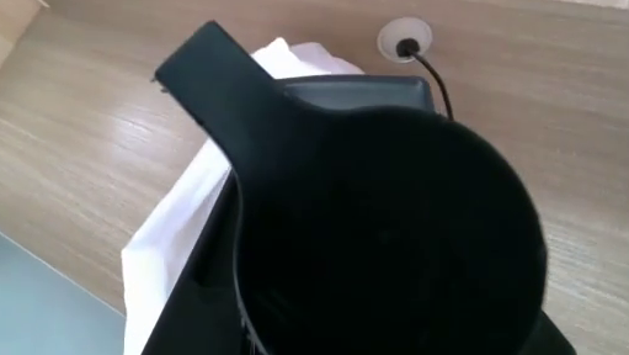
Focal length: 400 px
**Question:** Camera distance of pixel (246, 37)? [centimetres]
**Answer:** Maybe 45.1 centimetres.

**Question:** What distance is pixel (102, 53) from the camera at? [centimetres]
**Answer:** Roughly 49.6 centimetres from the viewpoint.

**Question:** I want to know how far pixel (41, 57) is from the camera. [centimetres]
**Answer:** Roughly 52.2 centimetres.

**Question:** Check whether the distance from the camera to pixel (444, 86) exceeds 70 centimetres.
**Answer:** no

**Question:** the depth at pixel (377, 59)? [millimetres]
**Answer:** Looks like 402 millimetres.

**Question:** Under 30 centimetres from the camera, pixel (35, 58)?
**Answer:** no

